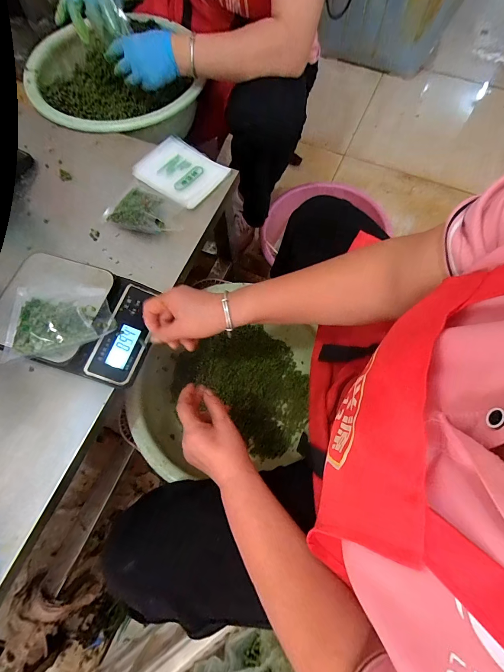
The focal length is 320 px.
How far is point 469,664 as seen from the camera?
5.53 inches

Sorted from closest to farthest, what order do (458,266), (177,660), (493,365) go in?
1. (493,365)
2. (458,266)
3. (177,660)

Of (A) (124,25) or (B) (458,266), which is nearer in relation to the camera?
(B) (458,266)

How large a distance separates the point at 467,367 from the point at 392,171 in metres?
1.24

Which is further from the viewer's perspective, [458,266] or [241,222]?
[241,222]

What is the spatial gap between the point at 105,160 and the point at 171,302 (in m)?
0.42

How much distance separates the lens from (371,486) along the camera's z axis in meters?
0.23

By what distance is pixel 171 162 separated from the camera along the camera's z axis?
0.59 metres

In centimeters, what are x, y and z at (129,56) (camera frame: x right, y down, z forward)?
(-22.5, -51.6, 58.7)

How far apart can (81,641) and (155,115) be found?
1138mm

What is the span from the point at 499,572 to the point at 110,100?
3.217ft

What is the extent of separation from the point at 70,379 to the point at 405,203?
47.06 inches

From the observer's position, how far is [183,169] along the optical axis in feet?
1.92

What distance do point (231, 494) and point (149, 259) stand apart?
37.6 centimetres

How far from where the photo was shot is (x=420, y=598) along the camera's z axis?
0.550 feet

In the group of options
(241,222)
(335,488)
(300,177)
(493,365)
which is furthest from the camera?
(300,177)

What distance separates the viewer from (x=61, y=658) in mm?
712

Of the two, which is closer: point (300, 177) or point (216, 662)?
point (216, 662)

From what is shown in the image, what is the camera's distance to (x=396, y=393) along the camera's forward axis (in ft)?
0.75

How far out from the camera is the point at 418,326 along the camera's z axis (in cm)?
23.9

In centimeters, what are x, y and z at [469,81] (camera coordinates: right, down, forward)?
(97.7, -114.2, 141.8)

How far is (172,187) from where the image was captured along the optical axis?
56.8 cm

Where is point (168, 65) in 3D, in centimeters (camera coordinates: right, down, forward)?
(-15.6, -50.4, 59.4)
